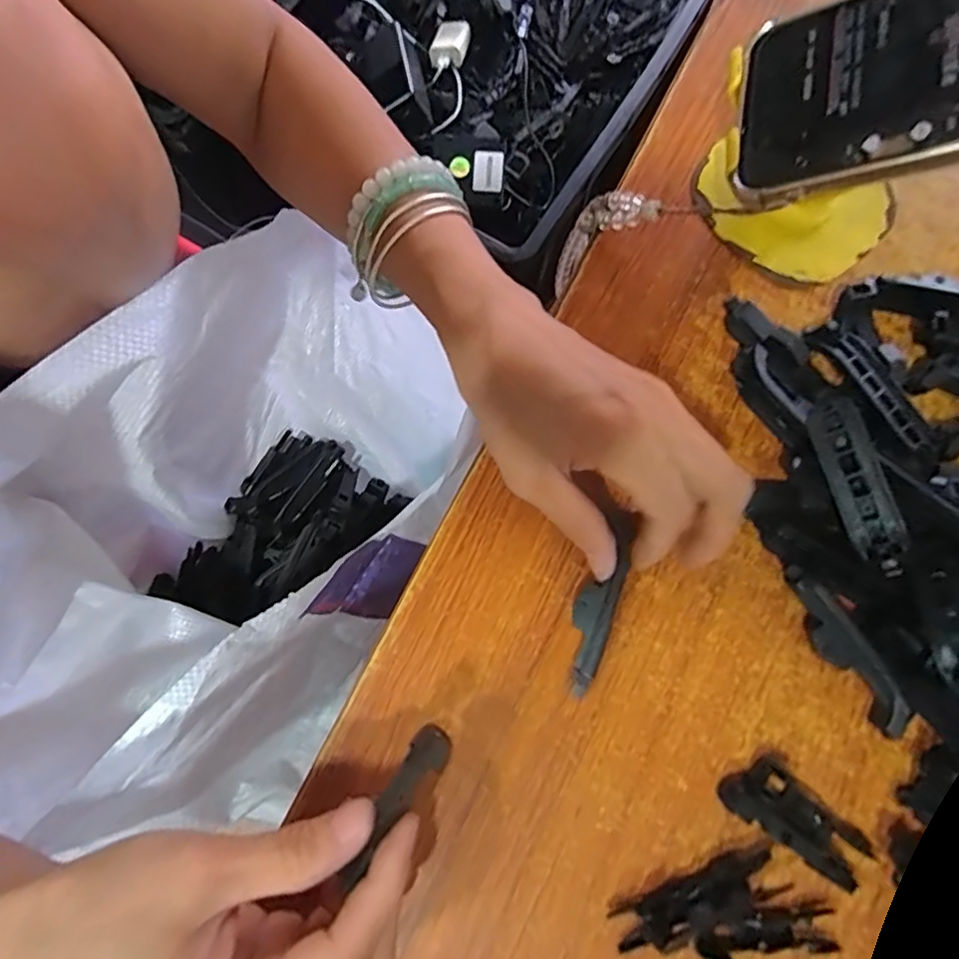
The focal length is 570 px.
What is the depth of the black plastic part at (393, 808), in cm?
19.5
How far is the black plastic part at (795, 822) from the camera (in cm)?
22.7
